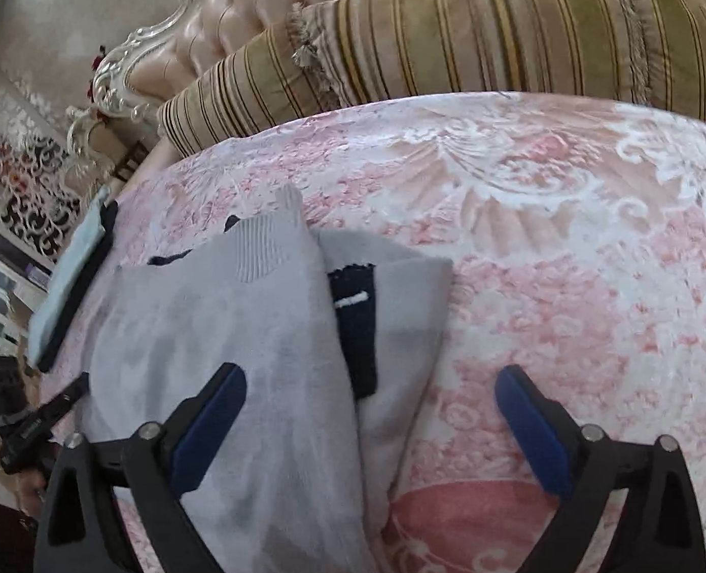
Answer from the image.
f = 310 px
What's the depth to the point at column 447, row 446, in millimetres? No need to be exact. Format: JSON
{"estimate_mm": 109}

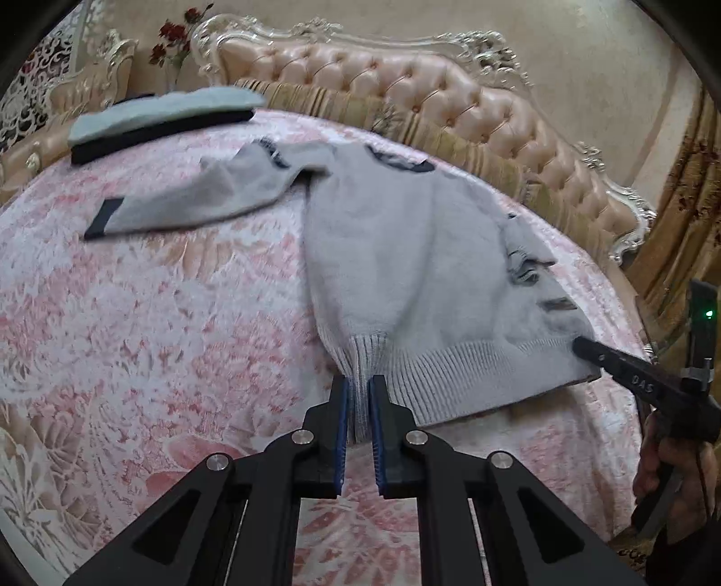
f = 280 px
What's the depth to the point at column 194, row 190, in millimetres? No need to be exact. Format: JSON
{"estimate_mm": 199}

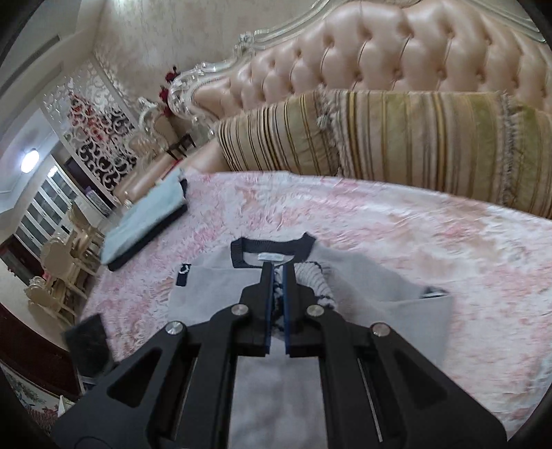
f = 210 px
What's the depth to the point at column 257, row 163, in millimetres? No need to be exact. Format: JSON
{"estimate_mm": 801}

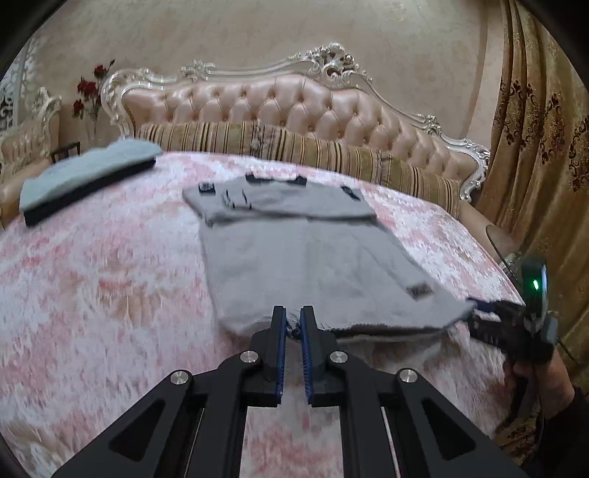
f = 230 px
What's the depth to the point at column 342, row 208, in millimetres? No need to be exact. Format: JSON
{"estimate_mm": 430}

